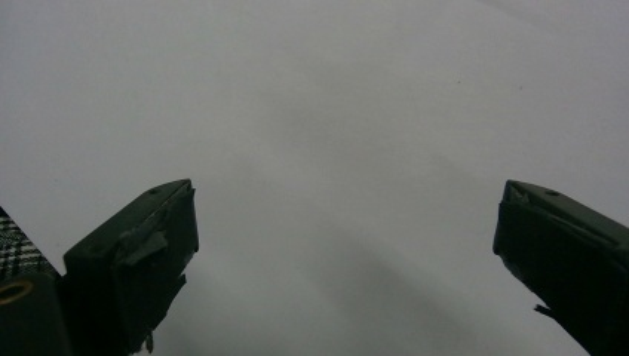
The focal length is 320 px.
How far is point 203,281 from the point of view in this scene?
139 mm

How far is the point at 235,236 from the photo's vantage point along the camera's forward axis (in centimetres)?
14.6

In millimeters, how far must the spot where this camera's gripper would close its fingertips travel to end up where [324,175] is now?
46

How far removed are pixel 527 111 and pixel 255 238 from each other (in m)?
0.16

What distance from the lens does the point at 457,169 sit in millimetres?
159

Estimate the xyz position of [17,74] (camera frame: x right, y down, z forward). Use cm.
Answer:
(-17.0, -5.9, 18.4)

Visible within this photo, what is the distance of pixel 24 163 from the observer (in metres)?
0.16

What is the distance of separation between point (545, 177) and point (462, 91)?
61mm

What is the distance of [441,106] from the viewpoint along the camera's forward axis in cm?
17.4

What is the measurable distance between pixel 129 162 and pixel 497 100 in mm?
197

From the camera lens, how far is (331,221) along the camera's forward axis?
0.489ft

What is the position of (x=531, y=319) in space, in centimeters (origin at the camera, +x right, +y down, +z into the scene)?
(9.1, 5.9, 13.3)

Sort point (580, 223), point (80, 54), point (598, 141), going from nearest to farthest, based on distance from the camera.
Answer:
point (580, 223) < point (598, 141) < point (80, 54)

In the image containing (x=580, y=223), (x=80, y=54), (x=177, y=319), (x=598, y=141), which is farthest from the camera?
(x=80, y=54)

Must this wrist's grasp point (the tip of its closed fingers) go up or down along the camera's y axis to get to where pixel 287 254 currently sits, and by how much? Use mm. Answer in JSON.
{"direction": "down", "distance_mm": 28}

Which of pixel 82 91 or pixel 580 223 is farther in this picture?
pixel 82 91

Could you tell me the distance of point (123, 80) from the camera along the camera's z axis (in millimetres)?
182

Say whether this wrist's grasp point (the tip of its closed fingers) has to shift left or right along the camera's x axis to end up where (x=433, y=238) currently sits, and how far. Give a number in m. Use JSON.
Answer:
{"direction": "right", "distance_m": 0.046}

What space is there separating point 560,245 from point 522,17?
19.1 cm

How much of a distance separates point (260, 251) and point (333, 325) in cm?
4.4

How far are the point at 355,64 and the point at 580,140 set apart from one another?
0.411 feet

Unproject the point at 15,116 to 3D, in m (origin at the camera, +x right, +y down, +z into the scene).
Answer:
(-0.160, -0.033, 0.172)

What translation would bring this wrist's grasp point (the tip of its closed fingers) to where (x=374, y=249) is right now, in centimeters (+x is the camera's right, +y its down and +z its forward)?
(1.8, 2.6, 3.2)

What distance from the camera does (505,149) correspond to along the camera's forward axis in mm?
164

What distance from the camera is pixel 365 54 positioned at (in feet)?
0.62

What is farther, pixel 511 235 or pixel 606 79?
pixel 606 79
